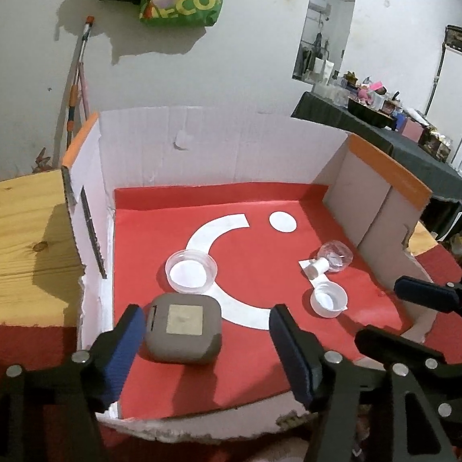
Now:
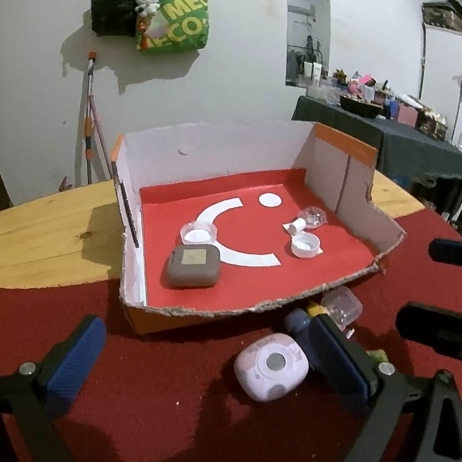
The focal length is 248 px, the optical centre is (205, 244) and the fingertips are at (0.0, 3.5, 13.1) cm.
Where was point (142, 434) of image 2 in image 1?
out of view
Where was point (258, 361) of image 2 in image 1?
out of view
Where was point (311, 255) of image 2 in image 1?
[335, 314]
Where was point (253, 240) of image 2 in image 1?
[262, 283]
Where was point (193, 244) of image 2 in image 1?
[184, 293]
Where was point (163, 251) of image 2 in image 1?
[141, 288]
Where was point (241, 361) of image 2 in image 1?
out of view
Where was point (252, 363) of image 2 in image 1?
out of view
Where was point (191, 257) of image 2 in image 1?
[180, 320]
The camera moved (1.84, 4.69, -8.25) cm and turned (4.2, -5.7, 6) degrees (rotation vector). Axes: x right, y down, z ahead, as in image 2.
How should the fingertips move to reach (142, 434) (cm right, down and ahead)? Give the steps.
Same point in image 1: out of view, so can't triangulate
Depth ≈ 13.3 cm
Right of the camera ≈ -4.5 cm
Down from the camera ≈ 13.4 cm
From the fingertips = (right, down, depth) − fingertips = (-4.5, 13.4, 13.3) − (0.0, 3.5, 13.1) = (-4.5, 9.9, 0.2) cm
Would the fingertips close on that exact spot? no
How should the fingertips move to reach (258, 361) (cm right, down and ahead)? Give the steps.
Same point in image 1: out of view, so can't triangulate
Depth ≈ 15.1 cm
Right of the camera ≈ 3.6 cm
Down from the camera ≈ 7.9 cm
From the fingertips = (right, down, depth) − fingertips = (3.6, 7.9, 15.1) − (0.0, 3.5, 13.1) = (3.6, 4.4, 2.0) cm
Would the fingertips close on that exact spot? no
